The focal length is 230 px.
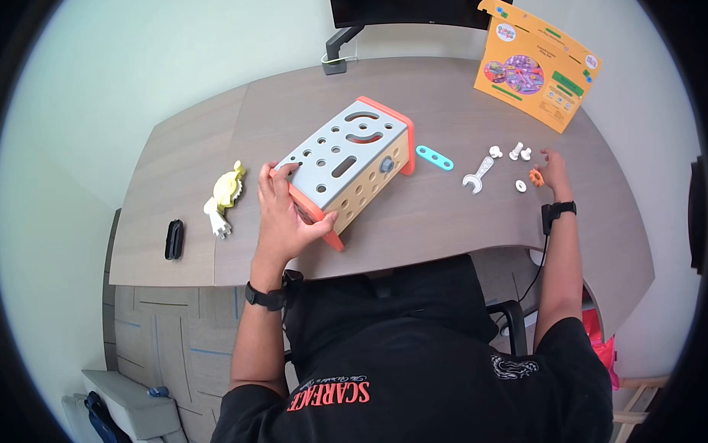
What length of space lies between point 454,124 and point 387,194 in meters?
0.322

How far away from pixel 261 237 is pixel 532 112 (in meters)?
0.933

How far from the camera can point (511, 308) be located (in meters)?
0.414

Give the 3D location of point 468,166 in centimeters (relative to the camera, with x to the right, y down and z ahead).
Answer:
(29.0, -13.7, 52.8)

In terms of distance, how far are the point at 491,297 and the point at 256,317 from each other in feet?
3.949

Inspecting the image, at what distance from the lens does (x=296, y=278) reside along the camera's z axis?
1.280ft

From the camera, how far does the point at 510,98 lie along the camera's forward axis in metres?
0.616

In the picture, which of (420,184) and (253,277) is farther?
(420,184)

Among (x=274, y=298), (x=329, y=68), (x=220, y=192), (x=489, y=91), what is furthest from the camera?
(x=329, y=68)

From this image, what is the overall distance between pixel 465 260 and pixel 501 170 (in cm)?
25.8

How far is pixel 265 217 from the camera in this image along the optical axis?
35.9 centimetres

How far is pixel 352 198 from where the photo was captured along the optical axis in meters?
0.390

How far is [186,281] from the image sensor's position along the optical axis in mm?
466

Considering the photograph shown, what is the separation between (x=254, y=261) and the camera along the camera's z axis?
344 mm

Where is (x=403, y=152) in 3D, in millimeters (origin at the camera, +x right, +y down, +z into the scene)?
(100, -138, 452)

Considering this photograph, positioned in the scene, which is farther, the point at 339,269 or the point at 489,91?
the point at 489,91

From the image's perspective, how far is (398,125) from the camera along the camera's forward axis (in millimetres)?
397

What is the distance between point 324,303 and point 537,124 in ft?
2.965

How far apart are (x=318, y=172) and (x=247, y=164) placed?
329 mm

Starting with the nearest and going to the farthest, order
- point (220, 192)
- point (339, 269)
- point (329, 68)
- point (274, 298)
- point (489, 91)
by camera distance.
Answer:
point (274, 298) < point (339, 269) < point (220, 192) < point (489, 91) < point (329, 68)

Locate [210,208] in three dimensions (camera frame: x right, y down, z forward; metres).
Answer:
(-0.349, -0.029, 0.492)

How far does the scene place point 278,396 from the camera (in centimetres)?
28.3
